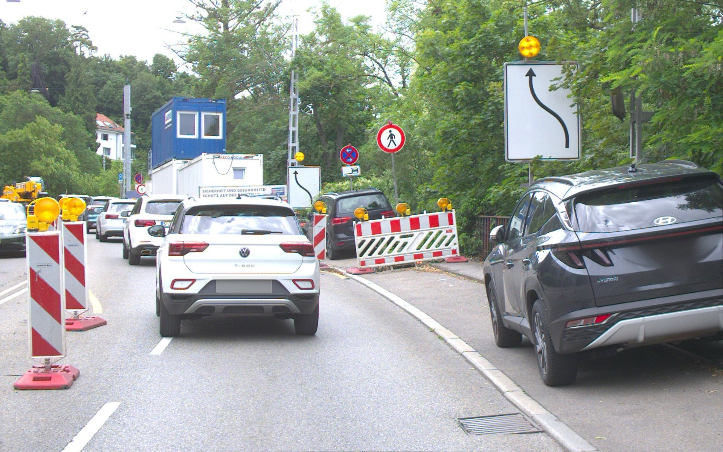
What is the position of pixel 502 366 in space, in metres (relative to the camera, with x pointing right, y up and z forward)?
(1.30, -1.31, 11.76)

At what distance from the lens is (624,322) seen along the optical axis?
30.9 ft

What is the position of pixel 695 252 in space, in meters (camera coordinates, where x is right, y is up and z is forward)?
(2.48, -0.23, 9.50)

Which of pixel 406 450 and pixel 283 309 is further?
pixel 283 309

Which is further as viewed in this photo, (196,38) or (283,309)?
(196,38)

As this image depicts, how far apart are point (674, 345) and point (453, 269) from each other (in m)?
14.9

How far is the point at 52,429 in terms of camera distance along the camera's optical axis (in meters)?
8.17

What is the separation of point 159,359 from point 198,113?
1856 inches

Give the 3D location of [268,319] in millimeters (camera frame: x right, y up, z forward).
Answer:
(-953, -1019, 13533)

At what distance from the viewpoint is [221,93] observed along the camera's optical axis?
69.8 m

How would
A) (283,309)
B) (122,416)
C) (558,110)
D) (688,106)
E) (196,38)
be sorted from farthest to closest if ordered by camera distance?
(196,38) → (558,110) → (283,309) → (688,106) → (122,416)

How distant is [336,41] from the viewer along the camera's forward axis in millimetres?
51817

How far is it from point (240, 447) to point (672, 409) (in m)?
3.12

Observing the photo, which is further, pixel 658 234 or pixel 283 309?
pixel 283 309

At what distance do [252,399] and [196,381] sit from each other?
1.13 metres

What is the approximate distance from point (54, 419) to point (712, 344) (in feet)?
16.6

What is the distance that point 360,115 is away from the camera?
181ft

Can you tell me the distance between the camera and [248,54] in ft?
199

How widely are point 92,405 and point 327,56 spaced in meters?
52.5

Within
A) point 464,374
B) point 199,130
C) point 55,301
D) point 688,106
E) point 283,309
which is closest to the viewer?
point 55,301

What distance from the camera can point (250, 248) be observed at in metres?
13.4

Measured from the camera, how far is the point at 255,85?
61.4m

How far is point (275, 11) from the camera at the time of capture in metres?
69.9
